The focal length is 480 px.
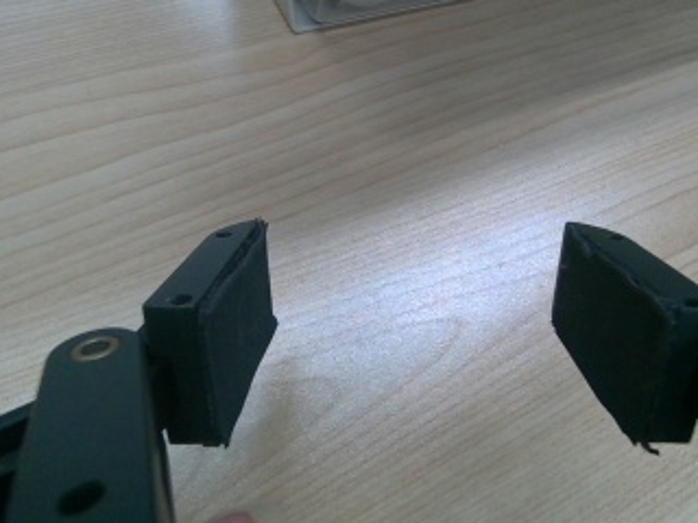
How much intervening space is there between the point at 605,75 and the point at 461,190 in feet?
0.31

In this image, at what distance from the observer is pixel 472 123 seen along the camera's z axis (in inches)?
6.93

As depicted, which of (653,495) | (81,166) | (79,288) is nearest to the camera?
(653,495)

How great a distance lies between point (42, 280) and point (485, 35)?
189 millimetres

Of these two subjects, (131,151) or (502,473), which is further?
(131,151)

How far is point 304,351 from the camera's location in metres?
0.13

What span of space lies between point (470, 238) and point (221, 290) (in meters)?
0.09

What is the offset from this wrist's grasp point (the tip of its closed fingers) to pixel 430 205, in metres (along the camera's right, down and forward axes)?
(0.015, -0.014, 0.050)

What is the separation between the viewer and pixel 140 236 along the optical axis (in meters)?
0.15

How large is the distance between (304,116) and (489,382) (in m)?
0.11

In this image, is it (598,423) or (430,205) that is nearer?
(598,423)

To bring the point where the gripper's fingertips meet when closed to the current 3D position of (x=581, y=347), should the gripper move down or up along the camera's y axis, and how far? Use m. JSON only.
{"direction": "down", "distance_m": 0.022}

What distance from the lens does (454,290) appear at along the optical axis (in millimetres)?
142

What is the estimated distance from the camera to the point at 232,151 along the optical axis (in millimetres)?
165

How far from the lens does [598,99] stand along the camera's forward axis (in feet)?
0.61

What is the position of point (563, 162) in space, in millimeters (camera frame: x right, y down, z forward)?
(79, -37, 168)

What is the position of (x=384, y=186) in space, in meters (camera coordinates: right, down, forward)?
(0.012, -0.025, 0.160)

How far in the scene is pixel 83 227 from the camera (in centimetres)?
14.9

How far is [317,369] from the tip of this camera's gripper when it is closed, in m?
0.05

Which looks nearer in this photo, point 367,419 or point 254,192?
point 367,419

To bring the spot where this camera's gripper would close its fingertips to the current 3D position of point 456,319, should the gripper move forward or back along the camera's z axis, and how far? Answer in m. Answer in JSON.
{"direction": "forward", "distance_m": 0.030}

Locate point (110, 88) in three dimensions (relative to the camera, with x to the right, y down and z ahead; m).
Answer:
(-0.086, -0.063, 0.177)

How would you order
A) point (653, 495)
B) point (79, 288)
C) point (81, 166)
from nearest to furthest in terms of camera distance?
point (653, 495) → point (79, 288) → point (81, 166)

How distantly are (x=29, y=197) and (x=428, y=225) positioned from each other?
125mm

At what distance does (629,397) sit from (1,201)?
17.6cm

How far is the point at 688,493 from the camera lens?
115mm

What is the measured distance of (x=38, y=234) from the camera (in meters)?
0.15
